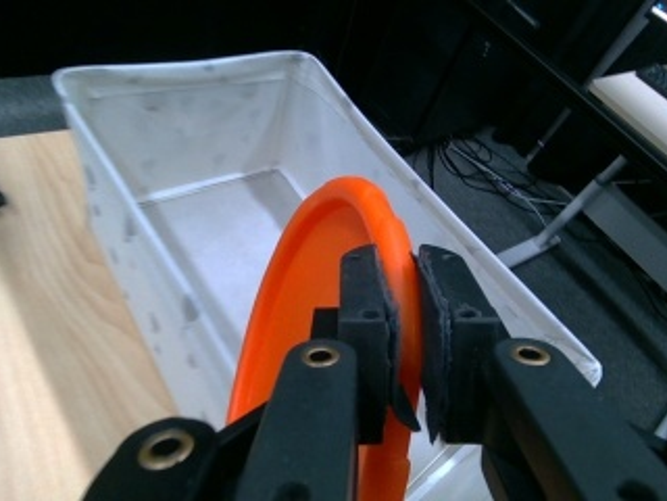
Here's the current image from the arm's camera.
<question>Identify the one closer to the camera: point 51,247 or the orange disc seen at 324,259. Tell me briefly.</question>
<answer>That's the orange disc seen at 324,259.</answer>
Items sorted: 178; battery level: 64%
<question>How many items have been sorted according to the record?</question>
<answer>178 items</answer>
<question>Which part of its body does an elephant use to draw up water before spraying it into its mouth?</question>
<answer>An elephant uses its trunk to draw up water.</answer>
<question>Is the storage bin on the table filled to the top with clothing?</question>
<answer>No, the bin appears to be empty.</answer>
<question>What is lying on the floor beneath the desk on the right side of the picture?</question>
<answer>There is a tangle of cables on the floor.</answer>
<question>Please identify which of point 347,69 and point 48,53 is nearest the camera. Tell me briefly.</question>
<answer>point 48,53</answer>
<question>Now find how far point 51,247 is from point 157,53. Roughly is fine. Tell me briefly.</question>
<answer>Just about 1.25 meters.</answer>
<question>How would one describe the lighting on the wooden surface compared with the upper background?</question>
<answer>Bright on the wood, dark in the background.</answer>
